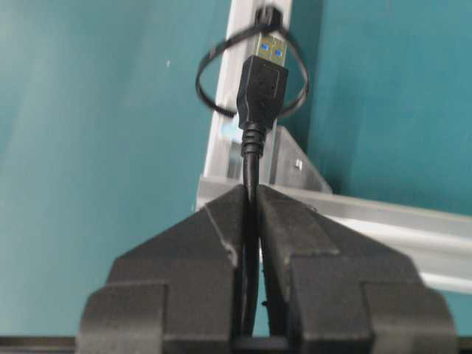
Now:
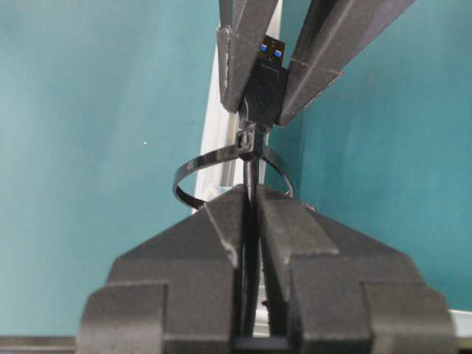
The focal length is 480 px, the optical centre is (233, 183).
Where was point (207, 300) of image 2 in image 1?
on the gripper
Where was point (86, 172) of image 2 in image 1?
[114, 95]
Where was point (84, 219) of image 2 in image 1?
[112, 136]
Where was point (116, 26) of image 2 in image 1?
out of view
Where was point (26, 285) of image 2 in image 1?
[59, 193]
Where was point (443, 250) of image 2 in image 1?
[447, 171]
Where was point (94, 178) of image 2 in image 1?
[120, 100]
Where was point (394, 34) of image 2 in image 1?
out of view
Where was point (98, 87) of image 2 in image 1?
[124, 19]
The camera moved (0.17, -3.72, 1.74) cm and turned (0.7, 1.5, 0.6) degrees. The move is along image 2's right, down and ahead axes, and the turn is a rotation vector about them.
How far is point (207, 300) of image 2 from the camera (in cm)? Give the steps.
Match in image 1: it moves with the camera, so can't triangulate
Depth ~ 8.0 cm
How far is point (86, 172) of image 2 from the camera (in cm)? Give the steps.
Match in image 1: (114, 95)
Lens distortion: small
Corrected for the turn = (114, 95) rotated by (-0.7, -1.5, -0.6) degrees = (100, 102)
Shift in y = 102 - 172 = -70 px
Pixels from centre = 102 - 183 = -81 px
Depth = (focal length * move down - pixels from centre * move ahead) / shift = (480 * (-3.72) - (-81) * 1.74) / (-70) = (-1785.6 - (-140.94)) / (-70) = -1644.66 / (-70) = 23.5 cm
